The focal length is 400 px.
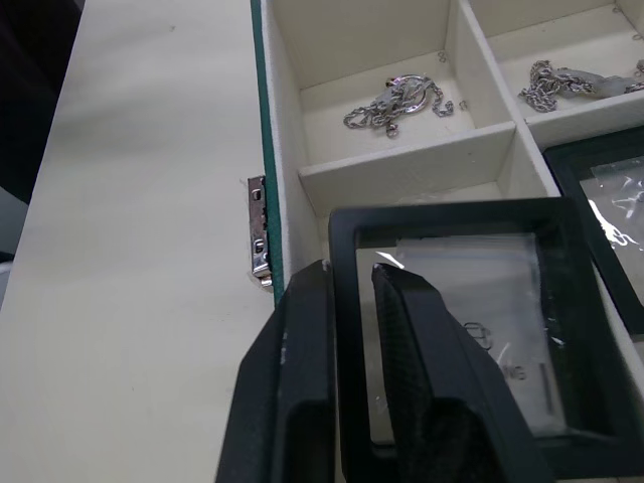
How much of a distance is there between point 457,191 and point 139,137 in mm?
180

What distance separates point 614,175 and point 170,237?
19.0 cm

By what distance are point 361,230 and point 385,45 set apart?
11.9 cm

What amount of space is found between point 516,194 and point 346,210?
7.7cm

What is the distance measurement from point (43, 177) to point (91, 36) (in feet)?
0.404

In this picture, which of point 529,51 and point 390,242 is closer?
point 390,242

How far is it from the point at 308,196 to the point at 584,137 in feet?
0.331

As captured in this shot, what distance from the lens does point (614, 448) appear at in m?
0.078

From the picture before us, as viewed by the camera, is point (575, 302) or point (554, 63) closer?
point (575, 302)

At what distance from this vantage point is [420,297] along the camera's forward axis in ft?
0.275

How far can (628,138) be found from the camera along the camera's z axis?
0.133 m

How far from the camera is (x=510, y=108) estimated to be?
135 mm

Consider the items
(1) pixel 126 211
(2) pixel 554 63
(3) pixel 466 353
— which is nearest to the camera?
(3) pixel 466 353

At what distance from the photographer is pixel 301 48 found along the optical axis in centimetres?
17.6

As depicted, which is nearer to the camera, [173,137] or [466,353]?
[466,353]

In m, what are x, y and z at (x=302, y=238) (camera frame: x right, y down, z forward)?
(-0.005, -0.001, 0.122)

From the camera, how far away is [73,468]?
0.516 feet

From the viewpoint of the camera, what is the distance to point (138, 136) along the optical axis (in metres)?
0.228

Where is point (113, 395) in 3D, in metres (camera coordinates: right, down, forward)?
(-0.088, 0.066, 0.166)

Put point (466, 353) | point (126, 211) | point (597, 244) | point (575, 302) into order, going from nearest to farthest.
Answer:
point (466, 353) < point (575, 302) < point (597, 244) < point (126, 211)

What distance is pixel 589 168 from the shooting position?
0.446 ft

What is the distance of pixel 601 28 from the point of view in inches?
6.73

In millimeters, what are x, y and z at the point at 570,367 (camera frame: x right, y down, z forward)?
(57, 29, 88)
